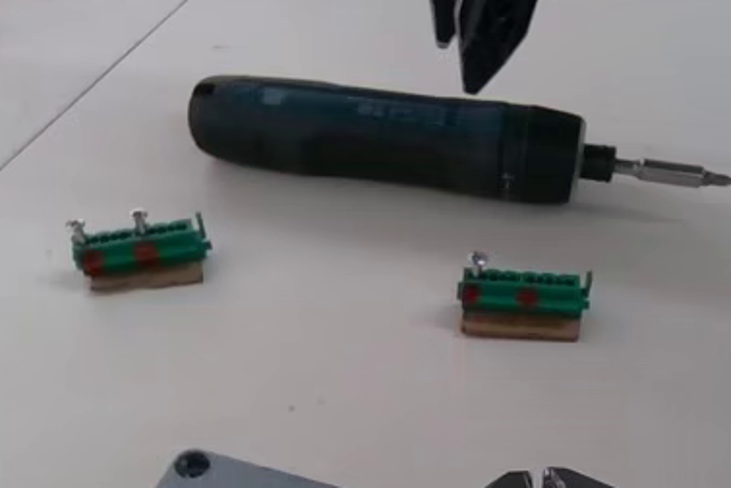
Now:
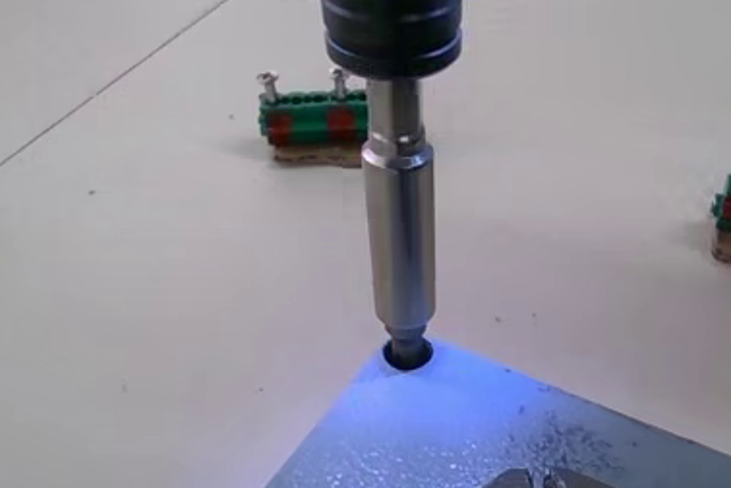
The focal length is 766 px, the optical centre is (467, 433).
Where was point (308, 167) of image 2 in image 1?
[122, 293]
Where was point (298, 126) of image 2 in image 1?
[109, 260]
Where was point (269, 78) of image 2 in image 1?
[77, 224]
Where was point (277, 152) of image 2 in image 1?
[93, 282]
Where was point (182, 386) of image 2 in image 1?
out of view
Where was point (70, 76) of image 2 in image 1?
out of view
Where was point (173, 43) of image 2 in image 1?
out of view
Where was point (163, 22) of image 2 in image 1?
out of view
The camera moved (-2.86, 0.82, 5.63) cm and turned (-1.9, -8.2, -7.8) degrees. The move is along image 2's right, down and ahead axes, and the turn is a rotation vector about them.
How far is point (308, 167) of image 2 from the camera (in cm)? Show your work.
Match in image 1: (122, 293)
Lens distortion: small
With the camera's turn undone = (122, 293) rotated by (1.9, 8.2, 7.8) degrees = (267, 238)
Disparity in y = 238 - 167 = 71 px
Pixels from centre = 238 - 433 = -195 px
Depth = (focal length * move down - pixels from centre * move ahead) / disparity = (766 * 0.82 - (-195) * 5.63) / 71 = (628.12 - (-1097.85)) / 71 = 1725.97 / 71 = 24.3 cm
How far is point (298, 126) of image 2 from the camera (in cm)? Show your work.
Match in image 1: (109, 260)
Lens distortion: small
With the camera's turn undone = (109, 260) rotated by (1.9, 8.2, 7.8) degrees = (259, 205)
Disparity in y = 205 - 126 = 79 px
Pixels from centre = 205 - 433 = -228 px
Depth = (focal length * move down - pixels from centre * move ahead) / disparity = (766 * 0.82 - (-228) * 5.63) / 79 = (628.12 - (-1283.64)) / 79 = 1911.76 / 79 = 24.2 cm
